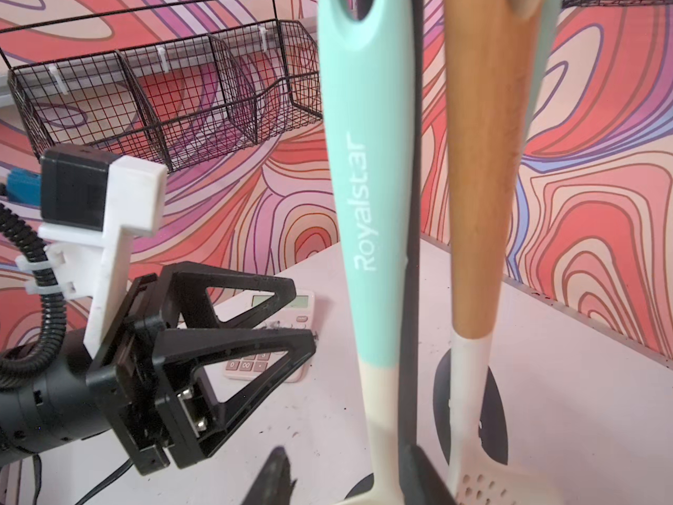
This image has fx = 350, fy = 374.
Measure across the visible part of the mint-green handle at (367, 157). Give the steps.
Physical size ≈ 1.7 cm
Edges: (329, 159), (411, 156)
Size in pixels = √((411 - 329)² + (159 - 156)²) = 82 px
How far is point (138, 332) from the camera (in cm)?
18.8
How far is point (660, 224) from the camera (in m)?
0.438
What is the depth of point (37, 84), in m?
0.427
